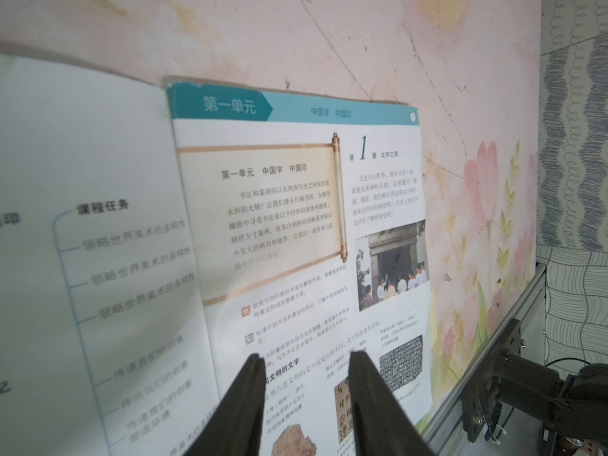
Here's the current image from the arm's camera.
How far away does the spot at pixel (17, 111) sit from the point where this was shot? 3.2 inches.
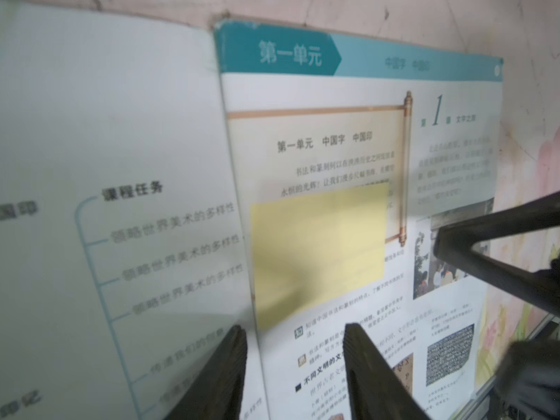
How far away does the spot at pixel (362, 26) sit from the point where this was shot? 3.7 inches.
